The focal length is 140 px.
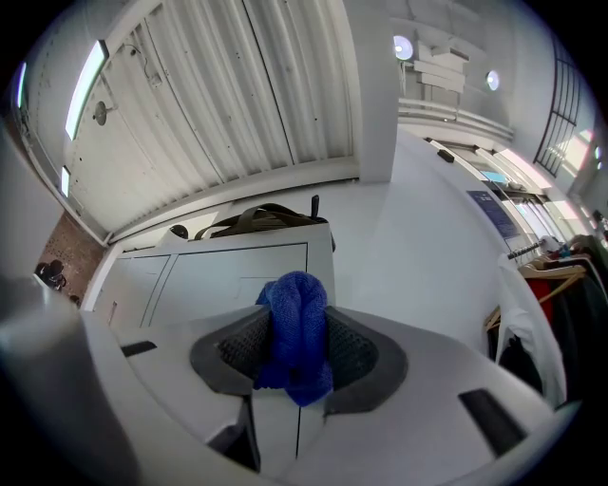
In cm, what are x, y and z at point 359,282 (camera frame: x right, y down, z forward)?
(24.6, 18.4, 57.9)

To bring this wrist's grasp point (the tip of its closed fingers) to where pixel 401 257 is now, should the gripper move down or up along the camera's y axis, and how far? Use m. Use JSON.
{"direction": "down", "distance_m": 0.032}

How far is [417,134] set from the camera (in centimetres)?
154.1

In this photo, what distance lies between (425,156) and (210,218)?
224.9 cm

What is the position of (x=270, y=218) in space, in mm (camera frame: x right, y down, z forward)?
(-52, -34, 227)

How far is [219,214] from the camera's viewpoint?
1.154 meters

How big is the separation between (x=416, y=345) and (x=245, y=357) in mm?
87

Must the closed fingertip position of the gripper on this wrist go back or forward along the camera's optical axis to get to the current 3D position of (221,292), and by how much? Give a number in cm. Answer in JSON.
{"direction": "forward", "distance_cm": 6.0}

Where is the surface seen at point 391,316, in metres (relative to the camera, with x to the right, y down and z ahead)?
(0.343, 0.296, 0.461)

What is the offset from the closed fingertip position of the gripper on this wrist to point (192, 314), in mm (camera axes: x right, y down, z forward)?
(-141, 49, 47)

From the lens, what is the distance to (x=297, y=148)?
1.053m

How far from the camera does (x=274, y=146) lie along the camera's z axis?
1039 millimetres

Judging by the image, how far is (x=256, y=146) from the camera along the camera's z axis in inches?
40.36

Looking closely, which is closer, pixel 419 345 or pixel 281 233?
pixel 419 345

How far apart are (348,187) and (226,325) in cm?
109.2

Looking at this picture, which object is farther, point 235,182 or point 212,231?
point 235,182

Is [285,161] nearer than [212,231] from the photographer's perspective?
No

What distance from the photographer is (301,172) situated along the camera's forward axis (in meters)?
1.047

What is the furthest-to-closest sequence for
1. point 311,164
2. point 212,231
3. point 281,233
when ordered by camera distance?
point 311,164
point 212,231
point 281,233

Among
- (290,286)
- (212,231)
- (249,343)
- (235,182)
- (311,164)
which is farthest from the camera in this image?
(235,182)

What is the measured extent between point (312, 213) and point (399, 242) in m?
0.624

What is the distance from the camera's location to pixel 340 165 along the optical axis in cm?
99.4

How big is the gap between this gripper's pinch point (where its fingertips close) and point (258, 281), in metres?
0.076

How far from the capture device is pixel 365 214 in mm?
807

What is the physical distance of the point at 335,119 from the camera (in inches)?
33.60

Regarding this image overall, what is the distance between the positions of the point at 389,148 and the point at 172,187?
6.927ft

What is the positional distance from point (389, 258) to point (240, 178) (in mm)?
1334
